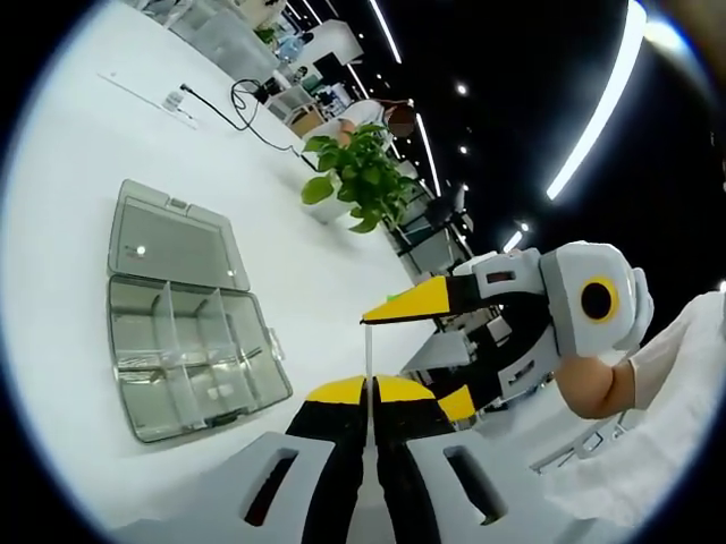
whether the spot at pixel <231, 135> is farther from the viewer than the open box at pixel <194, 375>
1. Yes
2. No
1. Yes

If I'm looking through this camera, how far away is the spot at pixel <331, 187>?
1. 23.7 inches
2. 43.3 inches
1. 23.7 inches

From the camera's point of view, is the spot at pixel <518, 217> more than 72 inches away?
1. Yes
2. No
1. Yes

